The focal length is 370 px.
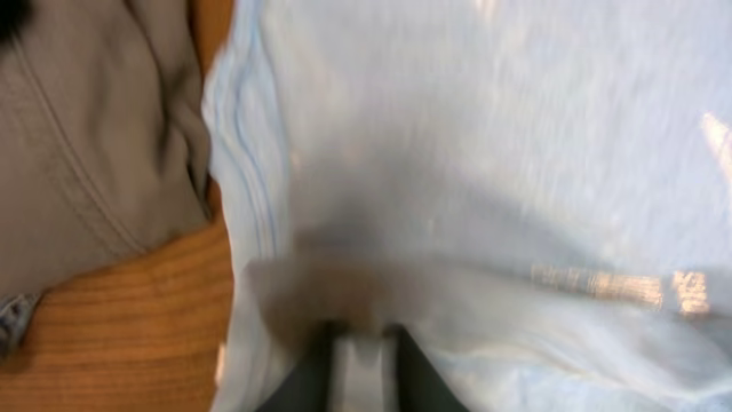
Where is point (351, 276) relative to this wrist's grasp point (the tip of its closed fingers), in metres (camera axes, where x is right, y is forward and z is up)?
(-0.006, 0.066, 0.004)

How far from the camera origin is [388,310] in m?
0.16

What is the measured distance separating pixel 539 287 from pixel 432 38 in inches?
4.60

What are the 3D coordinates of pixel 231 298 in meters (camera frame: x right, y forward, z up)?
(-0.061, 0.167, -0.041)

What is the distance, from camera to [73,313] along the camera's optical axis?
6.81 inches

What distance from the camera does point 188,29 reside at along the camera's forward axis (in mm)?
160

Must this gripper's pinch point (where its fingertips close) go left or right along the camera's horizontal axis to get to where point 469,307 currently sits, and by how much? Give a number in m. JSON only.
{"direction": "right", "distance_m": 0.044}

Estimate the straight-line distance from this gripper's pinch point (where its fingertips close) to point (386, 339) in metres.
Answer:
0.07

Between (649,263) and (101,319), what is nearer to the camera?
(649,263)

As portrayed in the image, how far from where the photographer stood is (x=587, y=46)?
15.8 cm

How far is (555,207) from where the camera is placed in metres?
0.16

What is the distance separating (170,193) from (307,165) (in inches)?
2.20

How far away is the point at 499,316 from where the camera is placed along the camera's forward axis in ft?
0.51

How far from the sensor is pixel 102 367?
0.559ft

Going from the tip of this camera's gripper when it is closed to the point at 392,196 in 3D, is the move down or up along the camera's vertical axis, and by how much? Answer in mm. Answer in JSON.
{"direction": "up", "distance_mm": 38}

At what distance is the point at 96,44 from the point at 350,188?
10.4cm

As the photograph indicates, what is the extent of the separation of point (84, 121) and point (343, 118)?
94mm

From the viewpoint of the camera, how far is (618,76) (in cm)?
15.6

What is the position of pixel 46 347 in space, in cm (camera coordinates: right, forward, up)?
(-15.2, 17.3, -6.6)

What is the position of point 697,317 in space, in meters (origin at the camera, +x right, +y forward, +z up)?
(0.133, 0.149, -0.045)

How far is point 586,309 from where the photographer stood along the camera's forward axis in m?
0.15

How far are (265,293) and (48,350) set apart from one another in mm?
110

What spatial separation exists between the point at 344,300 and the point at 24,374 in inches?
6.19
